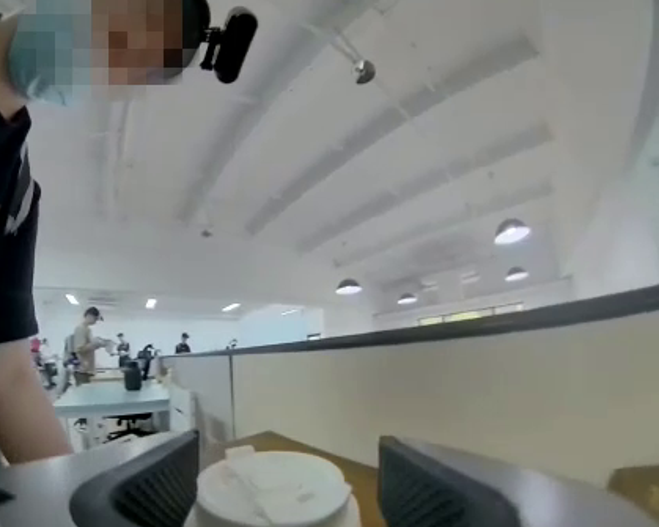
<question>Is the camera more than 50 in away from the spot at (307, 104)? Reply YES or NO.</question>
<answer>YES.</answer>
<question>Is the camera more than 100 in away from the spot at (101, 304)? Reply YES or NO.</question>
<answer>YES.</answer>
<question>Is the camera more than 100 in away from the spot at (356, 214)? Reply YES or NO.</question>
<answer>YES.</answer>
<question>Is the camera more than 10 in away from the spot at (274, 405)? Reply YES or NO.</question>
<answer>YES.</answer>
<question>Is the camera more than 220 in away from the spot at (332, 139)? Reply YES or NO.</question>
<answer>NO.</answer>
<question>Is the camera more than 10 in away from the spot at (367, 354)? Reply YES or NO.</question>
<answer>YES.</answer>
